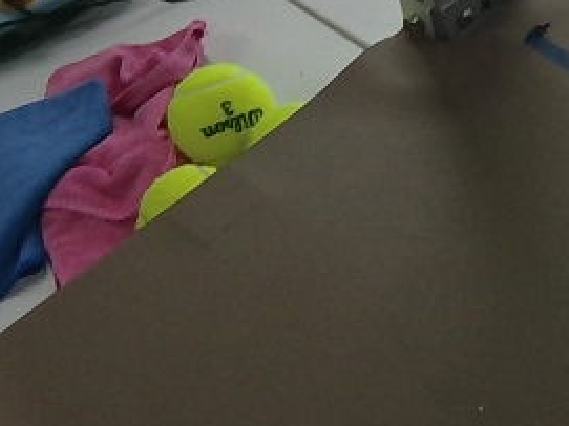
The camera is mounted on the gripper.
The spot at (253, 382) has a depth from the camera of 404 millimetres.
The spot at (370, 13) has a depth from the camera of 688 millimetres.
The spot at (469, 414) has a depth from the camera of 367 millimetres.
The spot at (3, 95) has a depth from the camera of 744 millimetres.
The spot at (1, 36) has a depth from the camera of 768 millimetres.
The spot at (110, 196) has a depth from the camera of 623 millimetres.
